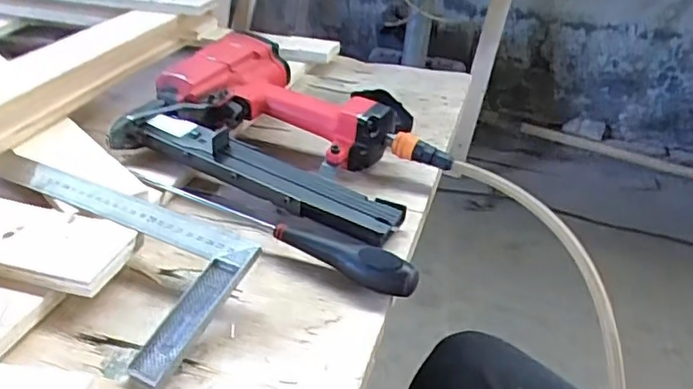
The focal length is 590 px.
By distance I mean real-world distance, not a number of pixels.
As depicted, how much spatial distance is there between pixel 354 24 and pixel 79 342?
2.418 m

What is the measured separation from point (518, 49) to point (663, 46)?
433 millimetres

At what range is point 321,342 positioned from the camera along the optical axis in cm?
42.0

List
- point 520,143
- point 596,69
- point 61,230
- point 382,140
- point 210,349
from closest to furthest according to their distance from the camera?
point 210,349, point 61,230, point 382,140, point 596,69, point 520,143

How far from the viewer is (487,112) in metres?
2.164

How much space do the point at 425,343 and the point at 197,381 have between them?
100.8cm

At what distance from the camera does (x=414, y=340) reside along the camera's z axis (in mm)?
1324

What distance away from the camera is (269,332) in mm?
426

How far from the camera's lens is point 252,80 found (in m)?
0.702

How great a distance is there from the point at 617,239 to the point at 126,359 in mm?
1613

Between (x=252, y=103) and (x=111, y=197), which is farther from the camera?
(x=252, y=103)

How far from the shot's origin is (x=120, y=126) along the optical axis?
1.988 feet

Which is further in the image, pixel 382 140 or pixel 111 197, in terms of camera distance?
pixel 382 140

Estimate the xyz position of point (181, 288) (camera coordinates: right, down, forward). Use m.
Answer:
(-0.130, 0.075, 0.469)

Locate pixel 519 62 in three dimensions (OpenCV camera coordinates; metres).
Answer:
(0.590, -0.451, 2.023)

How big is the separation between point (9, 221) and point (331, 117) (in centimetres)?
31.5

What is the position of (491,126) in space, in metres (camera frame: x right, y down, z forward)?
(0.542, -0.253, 2.209)

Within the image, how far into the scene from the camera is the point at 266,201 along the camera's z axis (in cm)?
55.9

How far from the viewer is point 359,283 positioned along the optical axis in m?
0.465

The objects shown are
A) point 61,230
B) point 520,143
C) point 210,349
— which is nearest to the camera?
point 210,349

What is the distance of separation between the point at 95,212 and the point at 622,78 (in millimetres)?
1780

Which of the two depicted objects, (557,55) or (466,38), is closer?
(557,55)

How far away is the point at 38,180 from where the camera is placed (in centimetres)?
54.0
